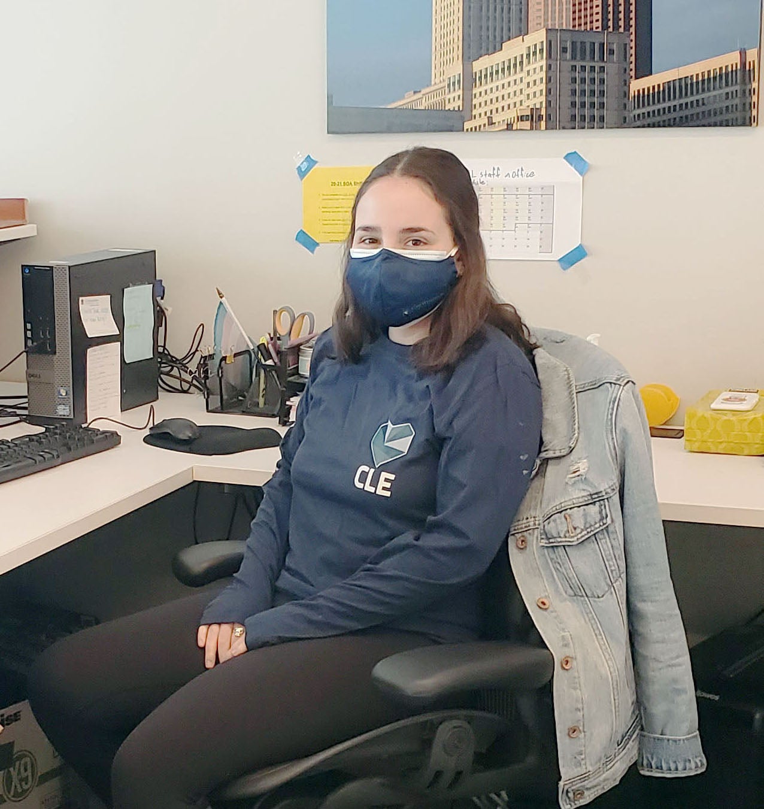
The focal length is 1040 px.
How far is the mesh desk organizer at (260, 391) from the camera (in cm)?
215.2
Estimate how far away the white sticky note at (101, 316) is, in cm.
206.4
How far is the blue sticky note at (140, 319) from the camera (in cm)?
220.7
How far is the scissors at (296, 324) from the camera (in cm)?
224.0
